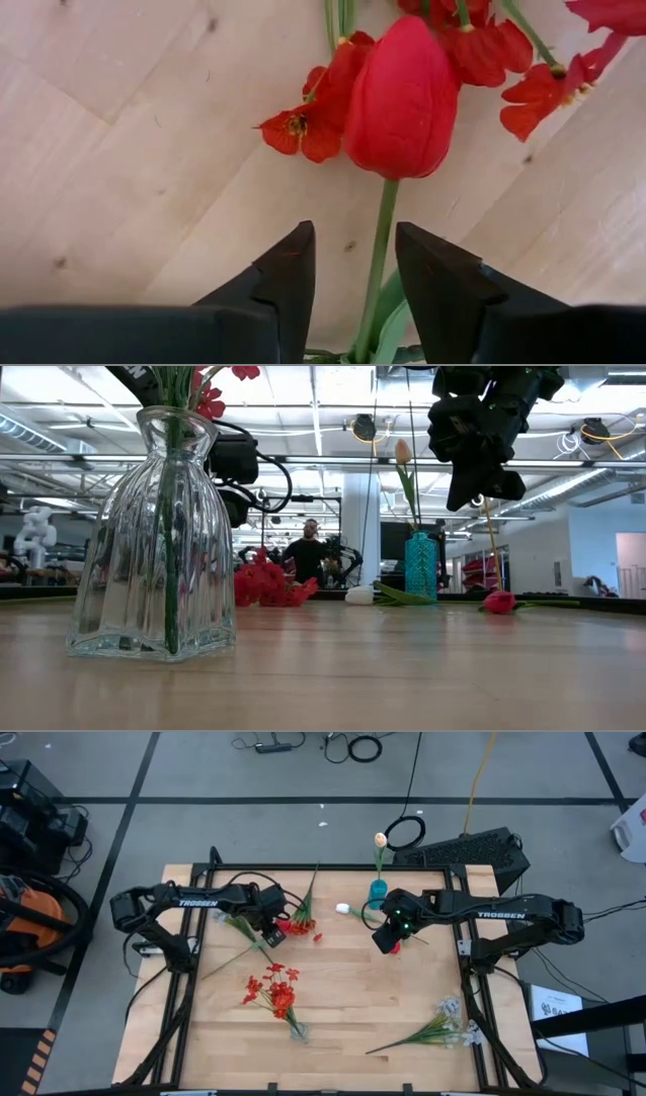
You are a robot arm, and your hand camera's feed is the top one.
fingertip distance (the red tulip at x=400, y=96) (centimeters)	4.9
